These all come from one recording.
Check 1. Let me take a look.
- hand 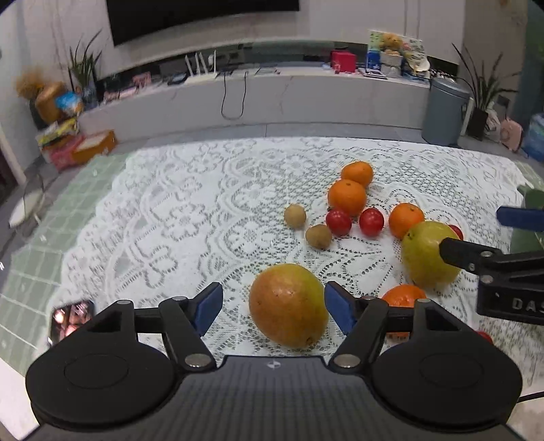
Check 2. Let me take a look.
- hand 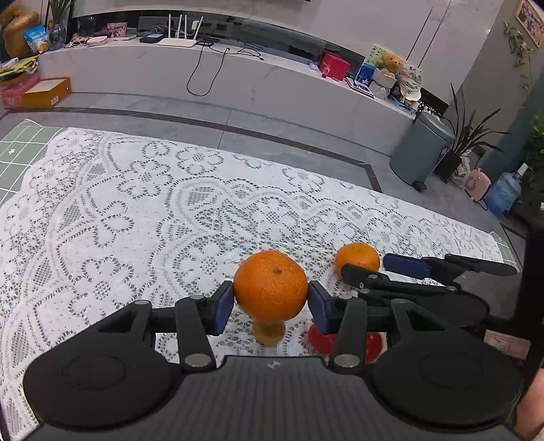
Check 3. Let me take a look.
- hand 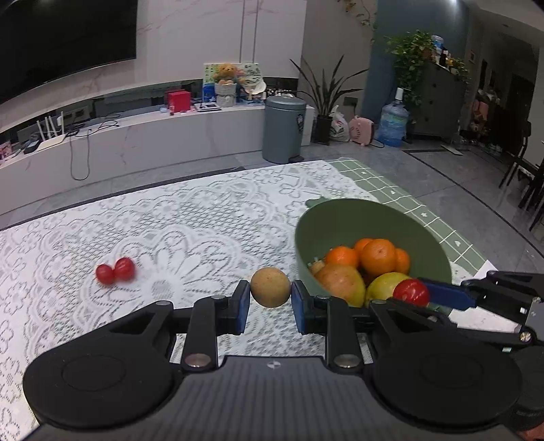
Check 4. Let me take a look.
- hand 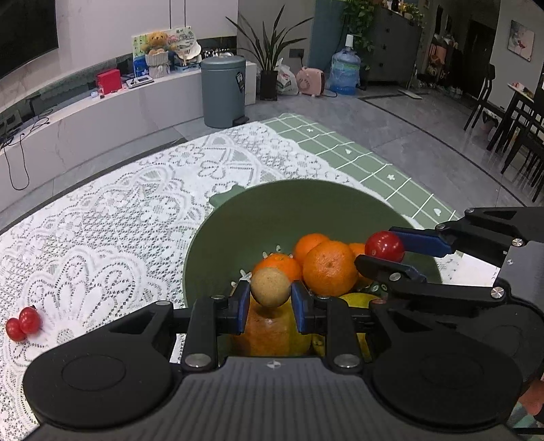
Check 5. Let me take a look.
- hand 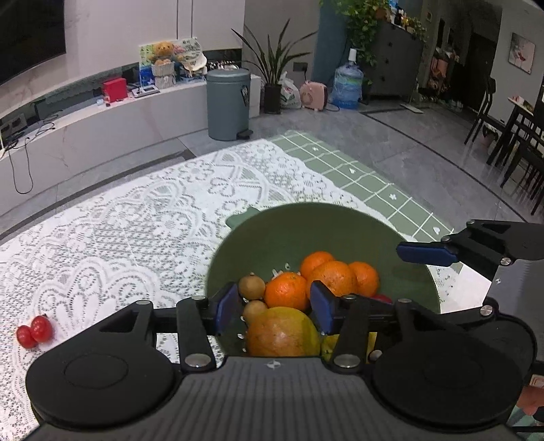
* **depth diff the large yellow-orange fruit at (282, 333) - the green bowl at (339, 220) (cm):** -8.2
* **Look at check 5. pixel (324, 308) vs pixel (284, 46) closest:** pixel (324, 308)
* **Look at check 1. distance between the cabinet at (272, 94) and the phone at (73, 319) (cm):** 143.6
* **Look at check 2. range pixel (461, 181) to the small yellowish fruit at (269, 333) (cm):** 213.6
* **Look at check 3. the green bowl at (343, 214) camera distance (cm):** 35.2
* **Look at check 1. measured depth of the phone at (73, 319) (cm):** 20.9
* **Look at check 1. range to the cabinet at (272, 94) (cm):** 133.3
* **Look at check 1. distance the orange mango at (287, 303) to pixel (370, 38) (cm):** 175.9
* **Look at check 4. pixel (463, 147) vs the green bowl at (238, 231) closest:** green bowl at (238, 231)
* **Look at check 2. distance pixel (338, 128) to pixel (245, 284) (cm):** 141.7
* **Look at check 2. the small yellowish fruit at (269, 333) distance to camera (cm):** 18.0
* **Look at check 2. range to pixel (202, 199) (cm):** 27.1
